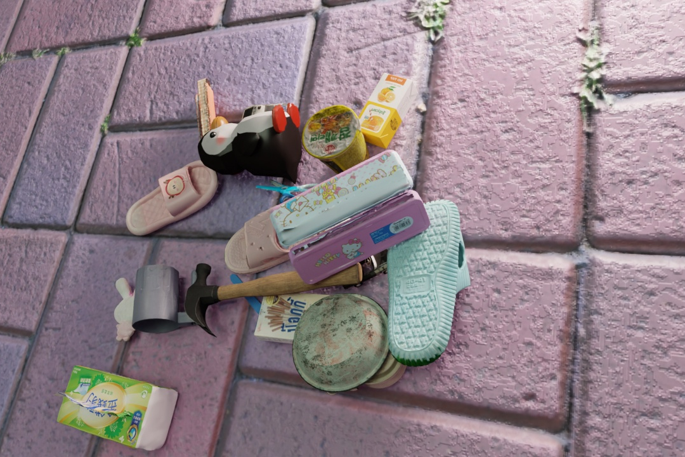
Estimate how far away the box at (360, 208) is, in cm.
86.0
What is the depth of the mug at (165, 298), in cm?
105.6
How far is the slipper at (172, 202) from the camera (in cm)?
115.1
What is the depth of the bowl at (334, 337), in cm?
85.1
